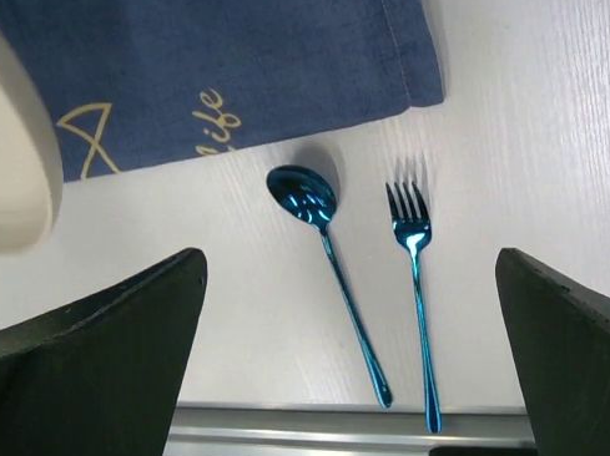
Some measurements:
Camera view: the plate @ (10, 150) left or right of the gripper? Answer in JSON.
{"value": "left"}
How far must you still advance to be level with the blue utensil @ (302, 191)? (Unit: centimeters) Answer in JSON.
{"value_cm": 10.7}
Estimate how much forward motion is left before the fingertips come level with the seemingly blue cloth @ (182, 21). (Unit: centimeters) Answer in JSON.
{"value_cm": 18.1}
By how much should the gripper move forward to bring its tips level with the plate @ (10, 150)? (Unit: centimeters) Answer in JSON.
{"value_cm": 8.1}
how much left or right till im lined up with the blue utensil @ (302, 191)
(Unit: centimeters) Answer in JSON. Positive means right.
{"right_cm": -3.1}
